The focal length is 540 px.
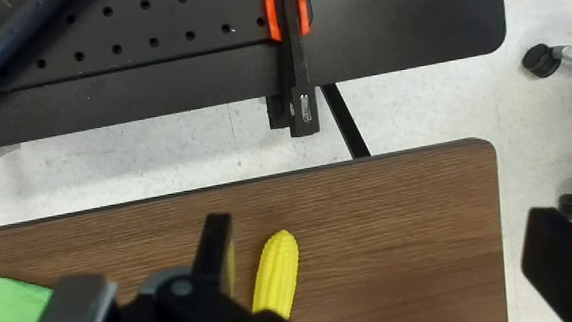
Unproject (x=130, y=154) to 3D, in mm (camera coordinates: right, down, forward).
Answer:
(-319, -14, 1111)

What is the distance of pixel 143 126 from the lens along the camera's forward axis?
1.106 m

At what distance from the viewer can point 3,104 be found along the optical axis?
1.257ft

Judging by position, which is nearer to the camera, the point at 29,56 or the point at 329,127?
the point at 29,56

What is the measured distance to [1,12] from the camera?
0.322 meters

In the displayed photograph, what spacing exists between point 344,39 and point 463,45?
96 mm

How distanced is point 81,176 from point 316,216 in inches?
30.42

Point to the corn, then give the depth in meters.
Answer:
(276,274), 0.462 meters

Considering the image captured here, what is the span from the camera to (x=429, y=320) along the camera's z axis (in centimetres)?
49.6

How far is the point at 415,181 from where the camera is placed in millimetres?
478

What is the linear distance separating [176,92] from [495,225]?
12.00 inches

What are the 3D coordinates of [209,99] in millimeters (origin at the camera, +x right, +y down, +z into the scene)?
(-57, -46, 406)

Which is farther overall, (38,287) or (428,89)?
(428,89)

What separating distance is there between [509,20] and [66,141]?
37.04 inches

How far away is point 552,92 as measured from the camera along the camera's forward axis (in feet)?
3.819

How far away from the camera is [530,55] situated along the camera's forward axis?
1.122 meters

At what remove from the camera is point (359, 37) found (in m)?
0.410

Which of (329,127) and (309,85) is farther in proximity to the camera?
(329,127)
